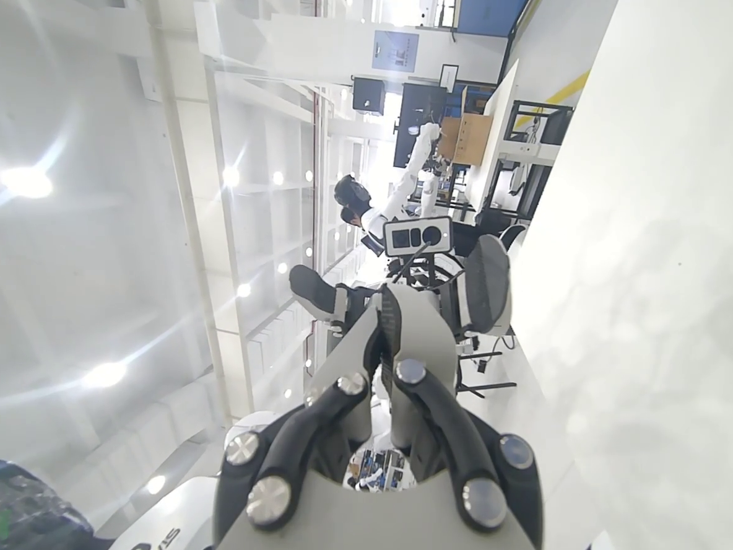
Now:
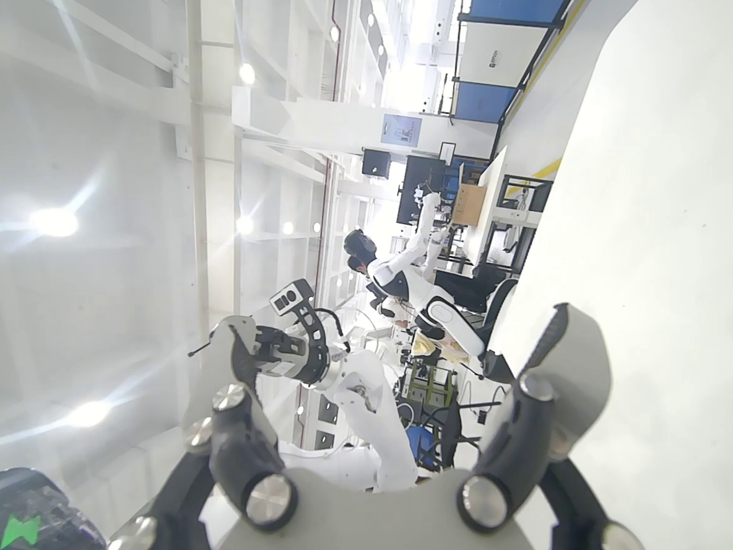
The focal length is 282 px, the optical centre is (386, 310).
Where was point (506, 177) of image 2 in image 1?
[516, 104]
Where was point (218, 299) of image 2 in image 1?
[214, 259]
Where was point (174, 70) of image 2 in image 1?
out of view
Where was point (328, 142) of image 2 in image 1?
[312, 70]
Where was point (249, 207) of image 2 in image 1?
[233, 155]
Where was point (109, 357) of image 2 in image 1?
[114, 322]
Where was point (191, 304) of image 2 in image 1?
[187, 265]
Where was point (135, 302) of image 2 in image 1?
[129, 266]
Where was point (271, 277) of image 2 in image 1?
[266, 233]
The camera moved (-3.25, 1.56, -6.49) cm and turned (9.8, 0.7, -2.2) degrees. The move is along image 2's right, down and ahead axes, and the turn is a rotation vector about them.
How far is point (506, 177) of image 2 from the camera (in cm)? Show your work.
Match in image 1: (516, 104)
Lens distortion: small
Without the rotation = (516, 104) rotated by (-9.8, -0.7, 2.2) degrees = (506, 175)
Disparity in y = 175 - 177 = -2 px, too small to triangulate
Depth by eye ≈ 203.3 cm
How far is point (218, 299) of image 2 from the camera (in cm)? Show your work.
Match in image 1: (214, 259)
Lens distortion: small
Without the rotation = (214, 259) rotated by (-9.8, -0.7, 2.2) degrees = (214, 301)
Disparity in x = 214 - 218 = -4 px, too small to triangulate
Depth by eye ≈ 426.8 cm
